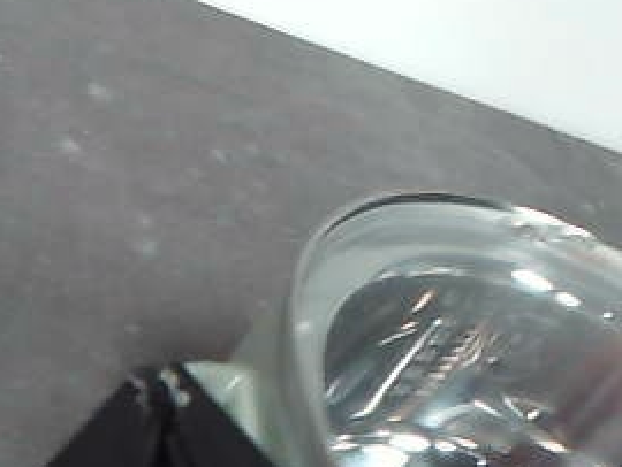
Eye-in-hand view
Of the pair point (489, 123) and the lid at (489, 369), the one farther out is point (489, 123).
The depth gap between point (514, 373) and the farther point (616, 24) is 50.5cm.
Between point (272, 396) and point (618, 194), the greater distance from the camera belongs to point (618, 194).
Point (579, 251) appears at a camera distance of 37.6cm.
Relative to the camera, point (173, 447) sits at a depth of 10.7cm.
